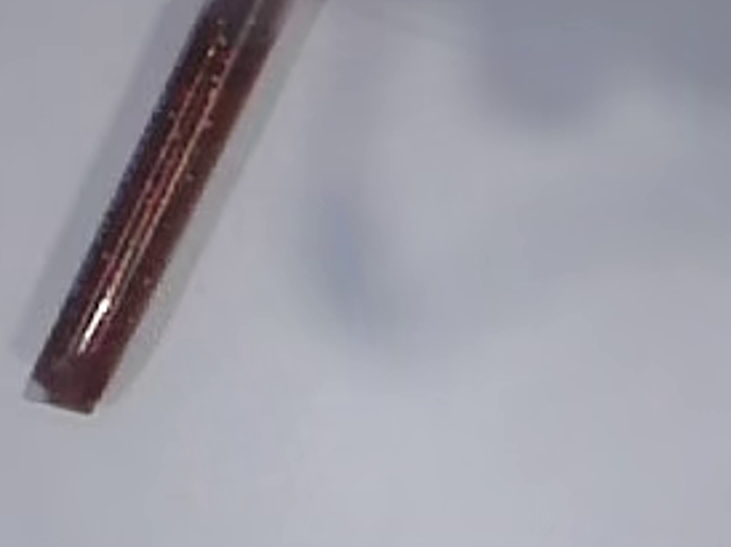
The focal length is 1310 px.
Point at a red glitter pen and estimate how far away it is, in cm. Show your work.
Location: (230, 44)
Opposite edges: (160, 97), (230, 130)
Size in the image = sqrt((230 - 160)**2 + (130 - 97)**2) = 77 px
Real size ~ 1.4 cm
Depth = focal length * real size / size in the image = 1310 * 1.4 / 77 = 23.8 cm
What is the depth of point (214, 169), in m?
0.263
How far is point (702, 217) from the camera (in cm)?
26.2
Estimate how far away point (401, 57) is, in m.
0.256
